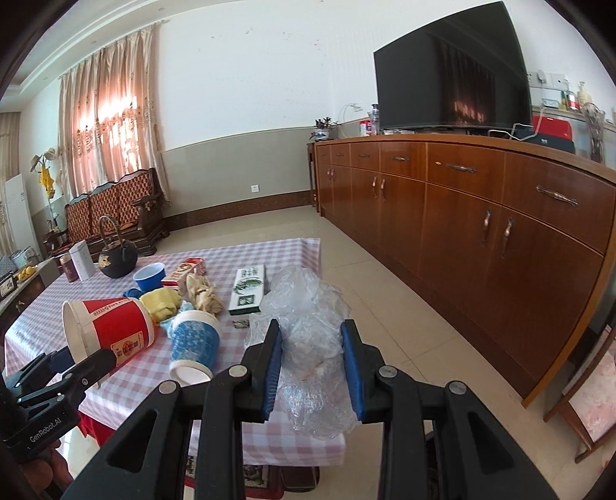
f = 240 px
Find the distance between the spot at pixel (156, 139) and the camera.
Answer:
2.04 m
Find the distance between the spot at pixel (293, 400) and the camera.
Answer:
0.11 m
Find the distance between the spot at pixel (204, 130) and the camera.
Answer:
2.19 m
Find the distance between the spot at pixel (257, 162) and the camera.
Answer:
2.51 m
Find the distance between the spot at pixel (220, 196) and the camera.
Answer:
2.58 m
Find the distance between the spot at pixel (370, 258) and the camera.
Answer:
1.51 m
